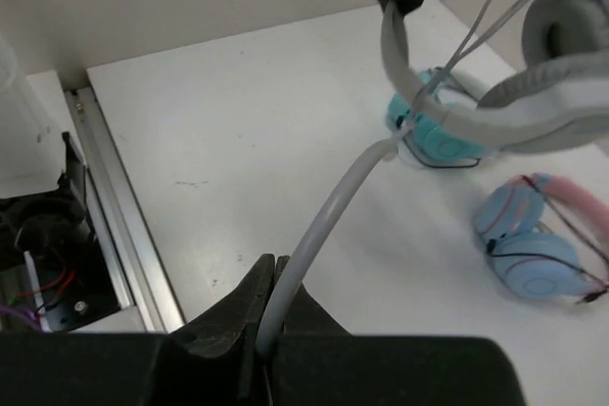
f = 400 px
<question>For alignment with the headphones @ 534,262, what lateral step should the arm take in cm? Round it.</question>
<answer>28 right</answer>
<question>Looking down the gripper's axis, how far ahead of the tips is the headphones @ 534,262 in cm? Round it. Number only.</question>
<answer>16</answer>
